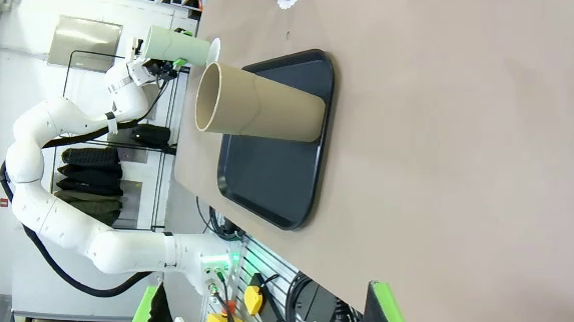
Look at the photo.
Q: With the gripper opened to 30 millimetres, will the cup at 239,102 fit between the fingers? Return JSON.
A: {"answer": false}
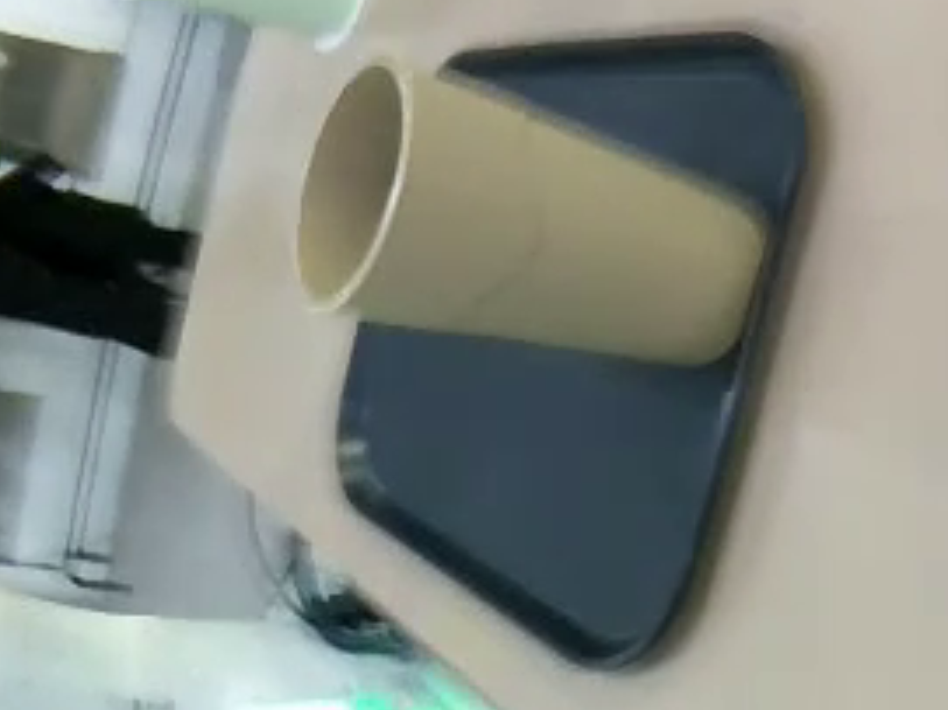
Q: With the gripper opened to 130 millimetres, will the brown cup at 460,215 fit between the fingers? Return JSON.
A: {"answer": true}
